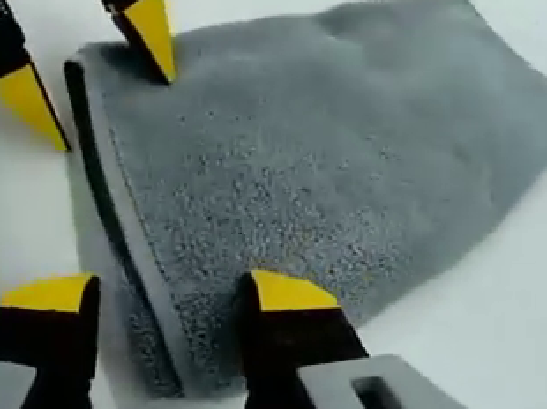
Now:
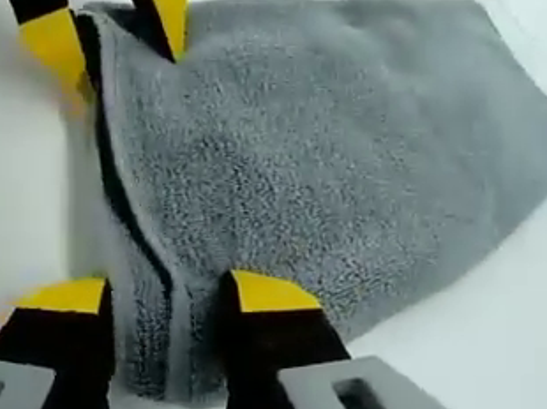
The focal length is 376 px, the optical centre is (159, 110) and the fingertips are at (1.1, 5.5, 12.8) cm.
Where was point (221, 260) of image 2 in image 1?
[231, 258]
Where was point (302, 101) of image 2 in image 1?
[294, 111]
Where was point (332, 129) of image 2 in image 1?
[324, 134]
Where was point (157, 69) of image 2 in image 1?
[151, 99]
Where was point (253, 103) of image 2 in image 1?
[246, 119]
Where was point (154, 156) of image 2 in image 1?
[155, 178]
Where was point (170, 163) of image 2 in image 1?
[171, 183]
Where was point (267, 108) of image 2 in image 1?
[260, 122]
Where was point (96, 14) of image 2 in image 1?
[84, 57]
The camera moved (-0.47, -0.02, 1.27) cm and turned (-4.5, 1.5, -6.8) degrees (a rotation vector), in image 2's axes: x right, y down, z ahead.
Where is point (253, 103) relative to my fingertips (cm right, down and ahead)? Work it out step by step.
In image 1: (246, 119)
Lens distortion: small
With the camera's turn undone = (246, 119) rotated by (4.5, -1.5, 6.8) degrees = (236, 99)
Shift in x = 236 - 253 = -17 px
Pixels from centre = 236 - 159 = 77 px
Depth = (focal length * move right - pixels from centre * move ahead) / shift = (376 * (-0.47) - 77 * 1.27) / (-17) = (-176.72 - 97.79) / (-17) = -274.51 / (-17) = 16.1 cm
Right of the camera = (x - centre x) * depth / focal length = (253 - 159) * 16.1 / 376 = 4.0 cm
Down from the camera = (y - centre y) * depth / focal length = (103 - 110) * 16.1 / 376 = -0.3 cm
Offset = (right, down, depth) - fingertips = (4.0, -0.3, 16.1) - (1.1, 5.5, 12.8) = (2.9, -5.8, 3.3) cm
If I closed now, would that point be between the fingertips? no
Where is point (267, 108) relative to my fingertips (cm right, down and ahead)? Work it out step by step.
In image 1: (260, 122)
Lens distortion: small
With the camera's turn undone = (260, 122) rotated by (4.5, -1.5, 6.8) degrees = (249, 104)
Shift in x = 249 - 267 = -18 px
Pixels from centre = 249 - 159 = 90 px
Depth = (focal length * move right - pixels from centre * move ahead) / shift = (376 * (-0.47) - 90 * 1.27) / (-18) = (-176.72 - 114.3) / (-18) = -291.02 / (-18) = 16.2 cm
Right of the camera = (x - centre x) * depth / focal length = (267 - 159) * 16.2 / 376 = 4.7 cm
Down from the camera = (y - centre y) * depth / focal length = (108 - 110) * 16.2 / 376 = -0.1 cm
Offset = (right, down, depth) - fingertips = (4.7, -0.1, 16.2) - (1.1, 5.5, 12.8) = (3.6, -5.6, 3.4) cm
If I closed now, would that point be between the fingertips? no
